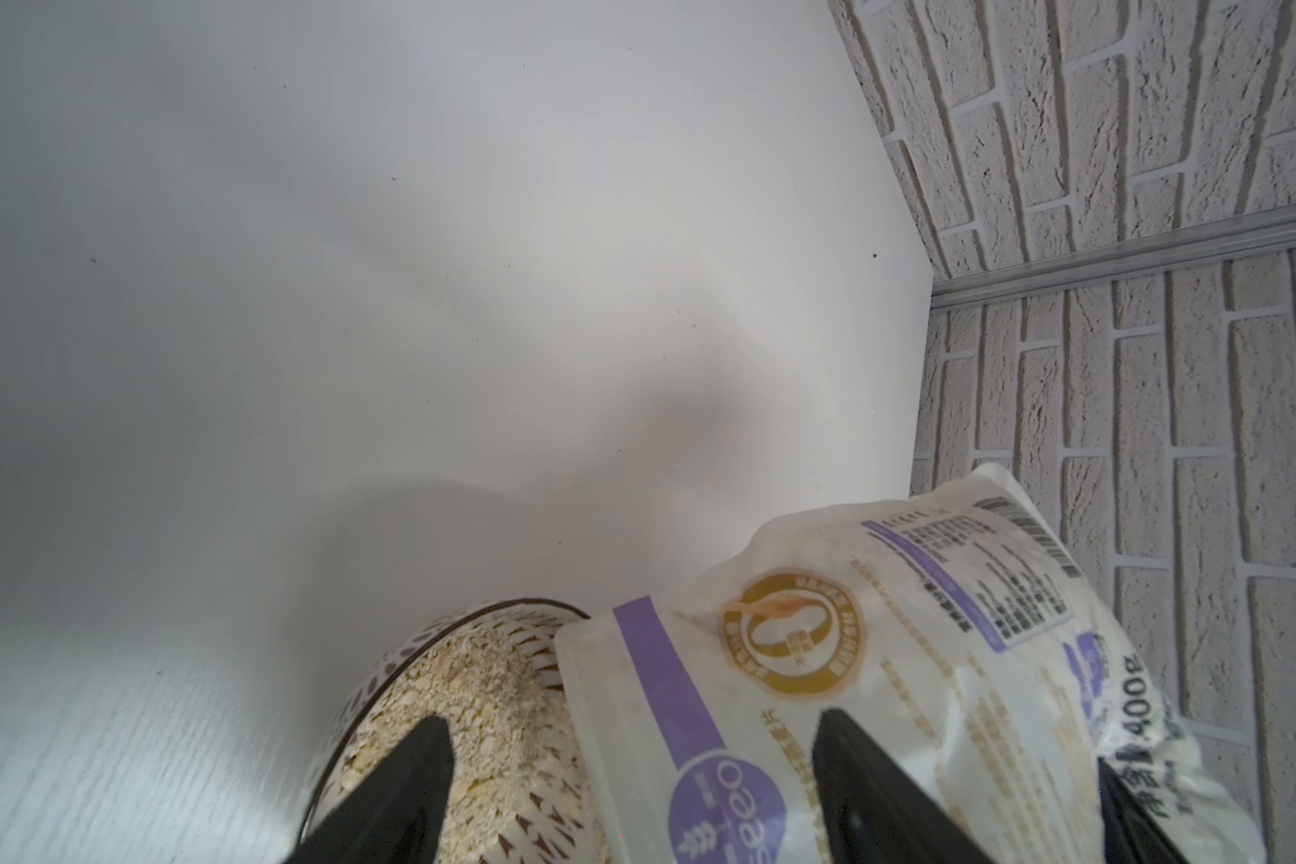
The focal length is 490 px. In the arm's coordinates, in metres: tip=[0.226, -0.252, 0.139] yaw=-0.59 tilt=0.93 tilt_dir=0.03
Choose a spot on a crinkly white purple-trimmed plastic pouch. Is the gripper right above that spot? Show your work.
Crinkly white purple-trimmed plastic pouch: pixel (897, 666)
Where the gripper would land: (457, 632)
Offset right in the image ~ 0.080 m
Offset up in the image ~ -0.006 m
Image right, in the arm's axes = (cos(yaw), sin(yaw)) = (cos(-0.59), sin(-0.59)) = (0.831, -0.556)
Image up, in the arm's axes = (-sin(yaw), cos(yaw)) = (0.556, 0.831)
Move = offset right * image right + offset up * image up = 0.080 * (0.831, -0.556) + (-0.006) * (0.556, 0.831) = (0.063, -0.049) m
Target = tip + move = (0.226, -0.252) + (0.063, -0.049) = (0.289, -0.301) m
Distance to move = sqrt(0.063**2 + (-0.049)**2) = 0.080 m
Lined up (within 0.02 m)? 0.080 >= 0.02, so no
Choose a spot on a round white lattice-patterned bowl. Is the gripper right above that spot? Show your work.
Round white lattice-patterned bowl: pixel (395, 659)
Where the gripper would land: (457, 632)
Offset right in the image ~ -0.017 m
Offset up in the image ~ -0.003 m
Image right, in the arm's axes = (cos(yaw), sin(yaw)) = (cos(-0.59), sin(-0.59)) = (0.831, -0.556)
Image up, in the arm's axes = (-sin(yaw), cos(yaw)) = (0.556, 0.831)
Move = offset right * image right + offset up * image up = -0.017 * (0.831, -0.556) + (-0.003) * (0.556, 0.831) = (-0.016, 0.007) m
Target = tip + move = (0.226, -0.252) + (-0.016, 0.007) = (0.210, -0.245) m
Distance to move = sqrt((-0.016)**2 + 0.007**2) = 0.017 m
Lined up (within 0.02 m)? 0.017 < 0.02, so yes
